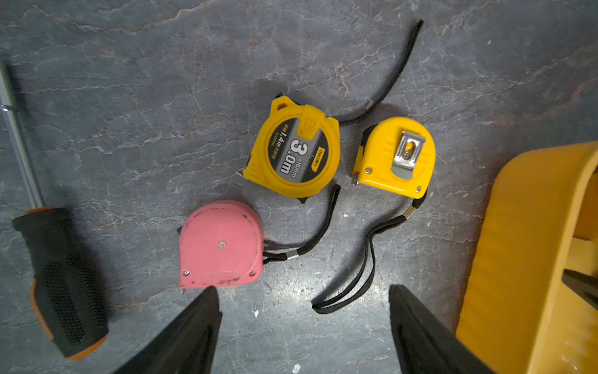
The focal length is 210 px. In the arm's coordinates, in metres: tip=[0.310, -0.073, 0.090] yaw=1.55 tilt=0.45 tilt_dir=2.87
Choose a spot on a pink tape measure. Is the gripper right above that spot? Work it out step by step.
Pink tape measure: pixel (221, 243)
Going straight down, the gripper lands at: (290, 242)
Offset right in the picture ≈ -0.051 m
Offset up in the picture ≈ 0.007 m
Picture right, in the arm's axes = (cos(yaw), sin(yaw)) = (cos(1.55), sin(1.55)) = (0.021, 1.000)
Picture up, in the arm's axes = (-sin(yaw), cos(yaw)) = (-1.000, 0.021)
Move = offset right * picture right + offset up * picture up = -0.051 * (0.021, 1.000) + 0.007 * (-1.000, 0.021) = (-0.008, -0.051) m
Goal = tip + move = (0.310, -0.073) + (-0.008, -0.051) = (0.302, -0.124) m
Distance to move = sqrt((-0.008)^2 + (-0.051)^2) = 0.052 m
Lined up (within 0.02 m)? 0.052 >= 0.02, so no
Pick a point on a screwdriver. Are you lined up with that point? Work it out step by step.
Screwdriver: pixel (61, 275)
Going straight down, the gripper lands at: (290, 242)
Offset right in the picture ≈ -0.152 m
Offset up in the picture ≈ -0.007 m
Picture right, in the arm's axes = (cos(yaw), sin(yaw)) = (cos(1.55), sin(1.55)) = (0.021, 1.000)
Picture up, in the arm's axes = (-sin(yaw), cos(yaw)) = (-1.000, 0.021)
Move = offset right * picture right + offset up * picture up = -0.152 * (0.021, 1.000) + (-0.007) * (-1.000, 0.021) = (0.004, -0.152) m
Goal = tip + move = (0.310, -0.073) + (0.004, -0.152) = (0.314, -0.225) m
Distance to move = sqrt(0.004^2 + (-0.152)^2) = 0.152 m
Lined up (within 0.02 m)? 0.152 >= 0.02, so no
